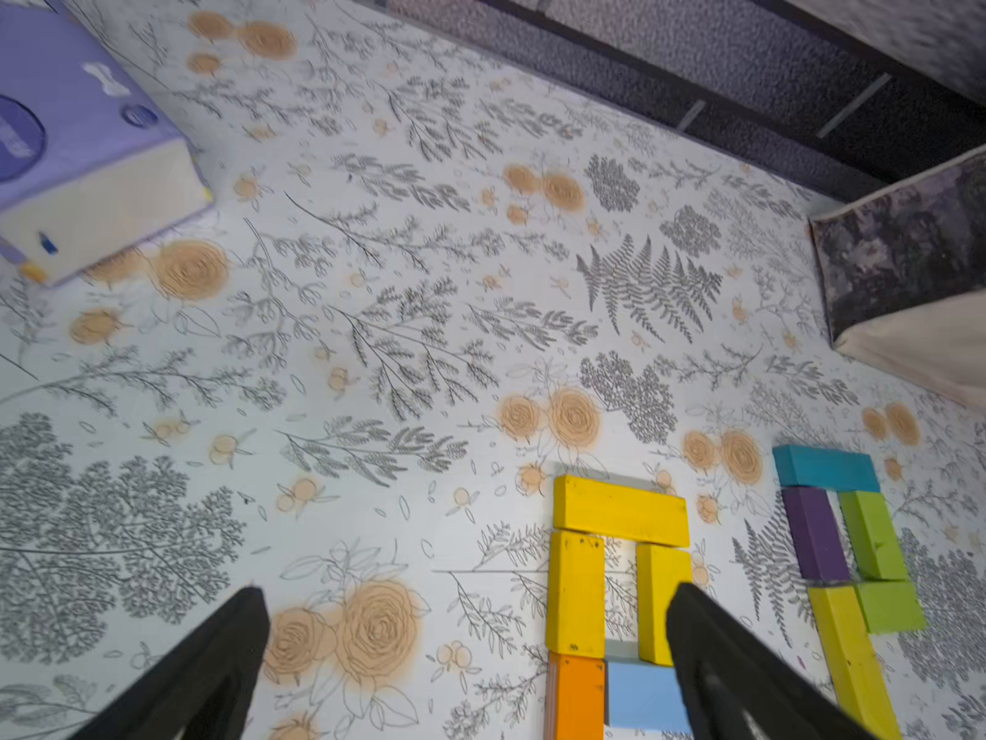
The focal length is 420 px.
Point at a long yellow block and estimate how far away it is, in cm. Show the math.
Pixel: (860, 687)
Opposite edges: (830, 672), (876, 658)
Size in the image = sqrt((876 - 830)**2 + (672 - 658)**2) = 48 px
Real size ~ 3.2 cm
Depth = focal length * real size / size in the image = 420 * 3.2 / 48 = 28.0 cm
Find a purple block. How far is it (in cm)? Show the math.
Pixel: (807, 503)
Opposite edges: (793, 540), (837, 529)
Size in the image = sqrt((837 - 793)**2 + (540 - 529)**2) = 45 px
Real size ~ 3.3 cm
Depth = focal length * real size / size in the image = 420 * 3.3 / 45 = 30.8 cm
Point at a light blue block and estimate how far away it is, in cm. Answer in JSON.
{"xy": [646, 705], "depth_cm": 22.8}
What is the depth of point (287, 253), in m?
0.272
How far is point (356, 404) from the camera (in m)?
0.252
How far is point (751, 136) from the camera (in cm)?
49.2
